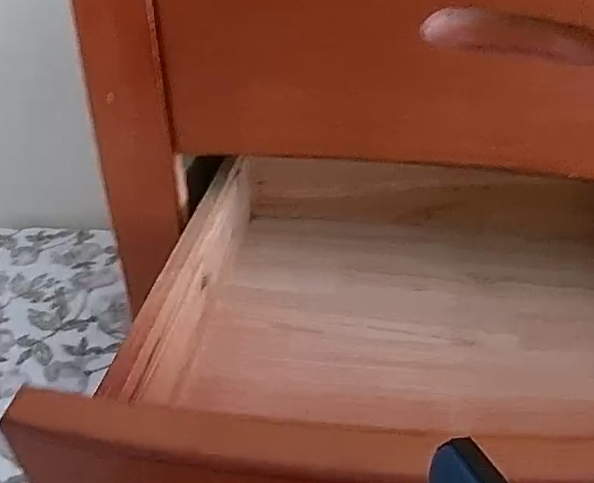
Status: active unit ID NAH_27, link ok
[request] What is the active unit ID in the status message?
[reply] NAH_27
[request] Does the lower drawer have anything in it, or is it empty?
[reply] The part of the lower drawer that can be seen is empty.
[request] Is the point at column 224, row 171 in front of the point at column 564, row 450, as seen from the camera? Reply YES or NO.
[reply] NO
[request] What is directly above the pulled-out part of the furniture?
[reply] Another drawer front with a handle cutout
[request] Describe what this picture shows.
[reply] A reddish-brown wooden piece of furniture has its lower drawer pulled out, with a leaf-patterned surface and a pale wall to the left.
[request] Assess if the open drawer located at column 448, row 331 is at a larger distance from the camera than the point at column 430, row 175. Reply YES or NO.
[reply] NO
